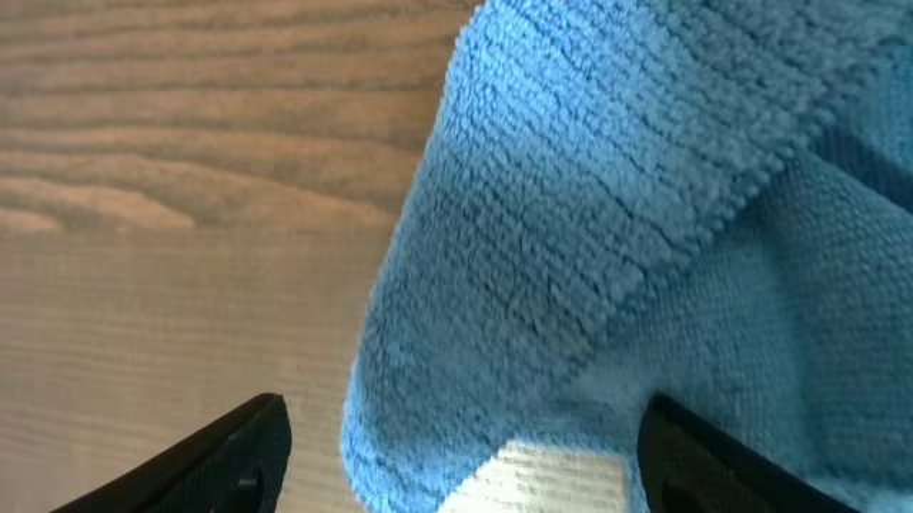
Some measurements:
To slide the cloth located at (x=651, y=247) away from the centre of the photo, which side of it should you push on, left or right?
Left
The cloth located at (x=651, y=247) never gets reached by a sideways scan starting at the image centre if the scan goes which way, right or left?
Left
